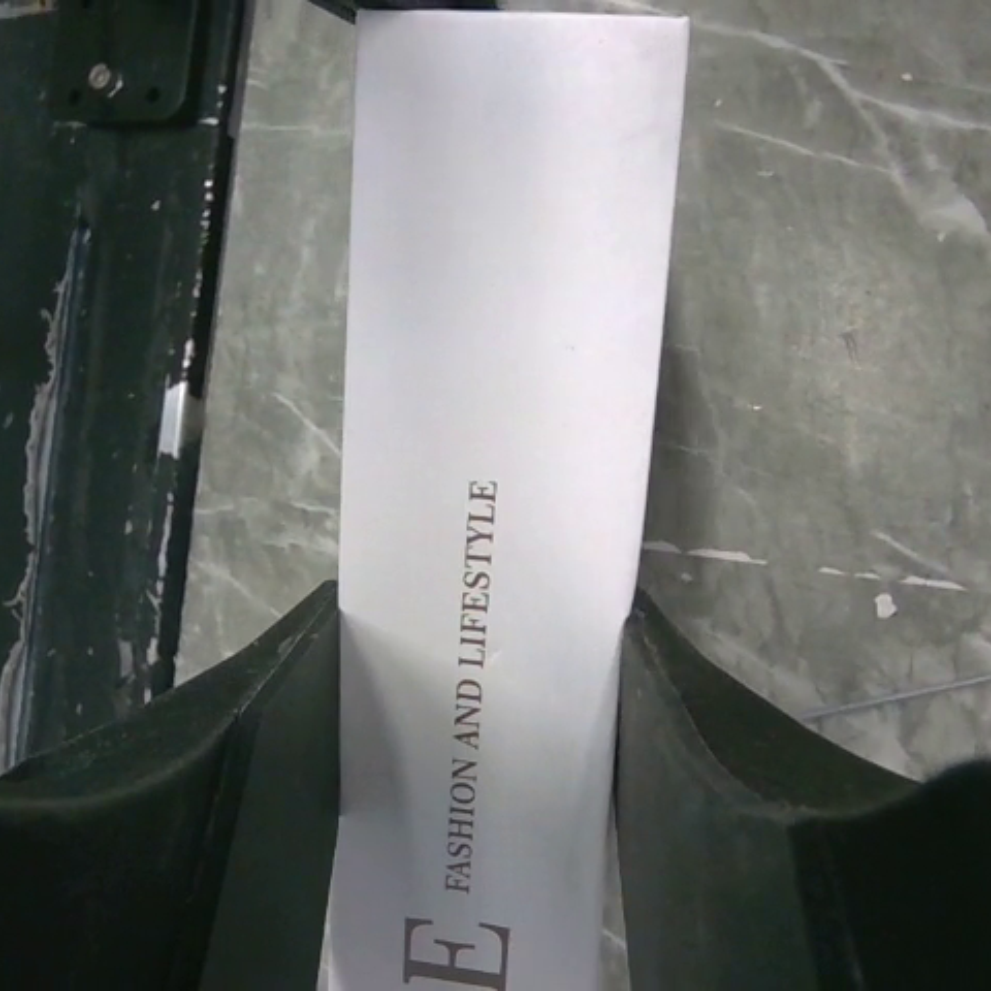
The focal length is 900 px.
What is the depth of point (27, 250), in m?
0.38
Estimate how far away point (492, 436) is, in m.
0.12
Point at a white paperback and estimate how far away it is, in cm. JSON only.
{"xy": [515, 104], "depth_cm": 11.2}
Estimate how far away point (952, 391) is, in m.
0.27
